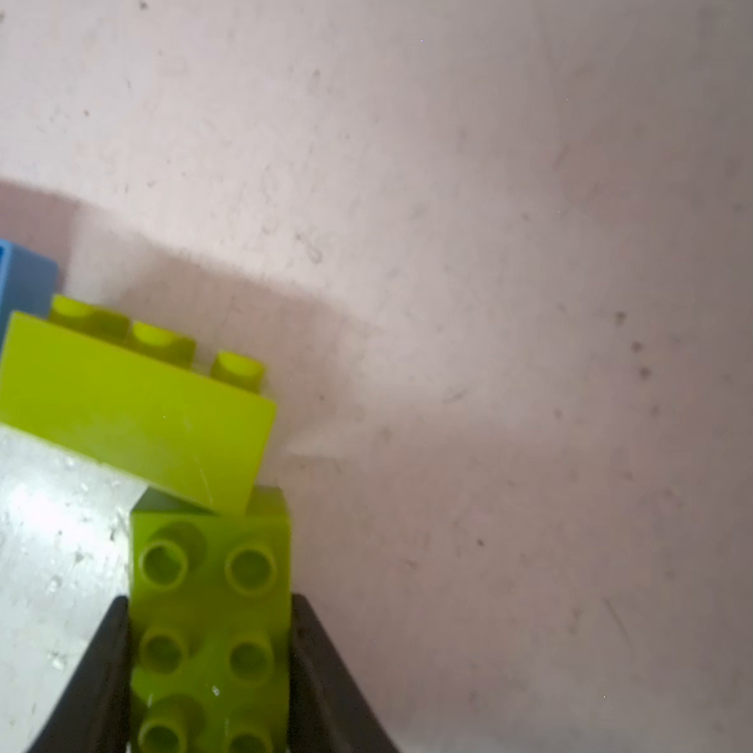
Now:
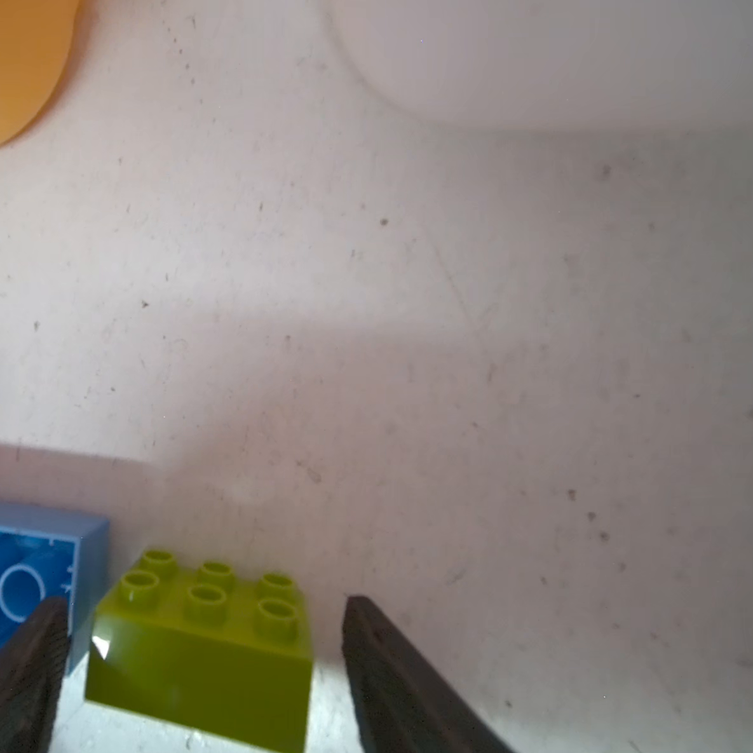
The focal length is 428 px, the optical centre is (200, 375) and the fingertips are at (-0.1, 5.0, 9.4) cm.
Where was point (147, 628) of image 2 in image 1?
[70, 333]
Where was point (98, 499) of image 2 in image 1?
[50, 246]
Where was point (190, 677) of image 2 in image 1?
[117, 405]
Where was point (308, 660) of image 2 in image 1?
[268, 410]
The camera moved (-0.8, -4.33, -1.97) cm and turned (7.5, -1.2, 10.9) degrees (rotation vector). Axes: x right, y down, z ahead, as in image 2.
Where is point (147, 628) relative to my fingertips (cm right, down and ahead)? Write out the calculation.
Match in image 1: (70, 333)
Lens distortion: small, but non-square pixels can throw off triangulation
Depth: about 9.5 cm
Right of the camera: about -1.2 cm
Down from the camera: about 5.3 cm
Offset = (right, down, depth) - fingertips = (-1.2, 5.3, 9.5) - (-0.1, 5.0, 9.4) = (-1.1, 0.3, 0.1) cm
Between the fingers? yes
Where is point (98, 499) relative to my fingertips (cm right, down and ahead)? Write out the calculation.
Match in image 1: (50, 246)
Lens distortion: small, but non-square pixels can throw off triangulation
Depth: about 12.9 cm
Right of the camera: about -3.1 cm
Down from the camera: about 3.5 cm
Offset = (right, down, depth) - fingertips = (-3.1, 3.5, 12.9) - (-0.1, 5.0, 9.4) = (-3.0, -1.5, 3.5) cm
Between the fingers? no
